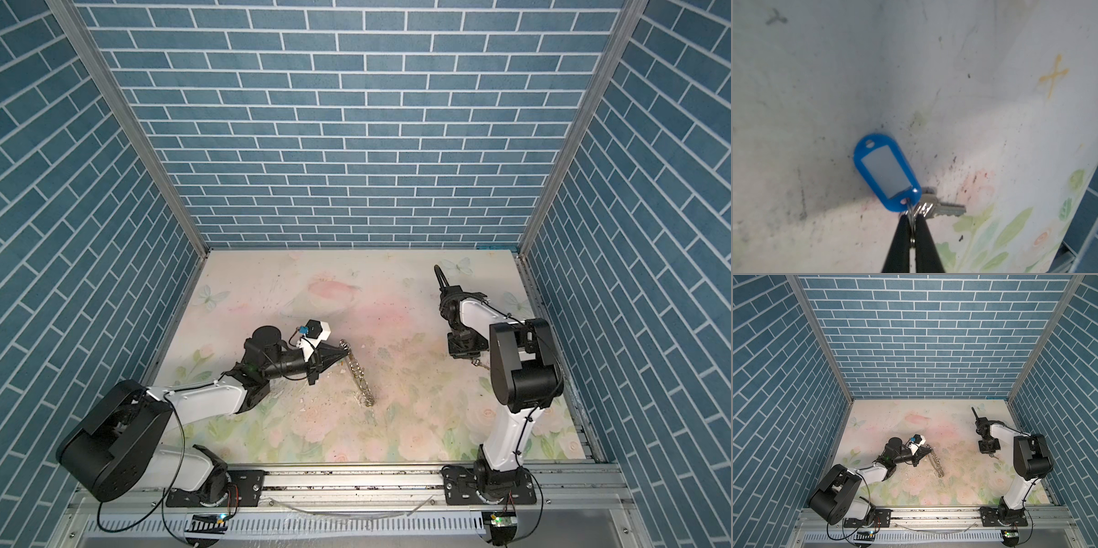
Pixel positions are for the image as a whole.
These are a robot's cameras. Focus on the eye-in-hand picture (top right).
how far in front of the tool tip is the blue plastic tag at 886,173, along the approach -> Around 0.8 centimeters
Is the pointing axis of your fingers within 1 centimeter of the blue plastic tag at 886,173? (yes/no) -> No
